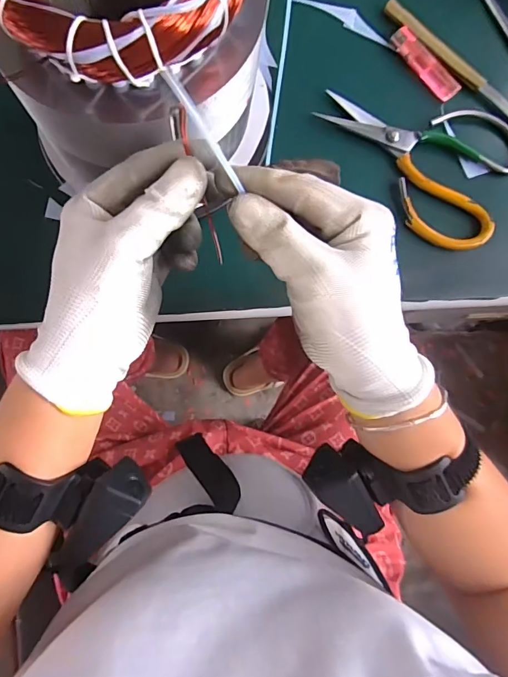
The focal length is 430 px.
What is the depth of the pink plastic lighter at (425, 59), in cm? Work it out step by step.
Edges: (395, 32), (453, 97)
Physical span ≈ 8.0 cm
Apparent span = √((453 - 395)² + (97 - 32)²) = 87 px
Distance = focal length × physical span / apparent span = 430 × 8.0 / 87 = 39.5 cm
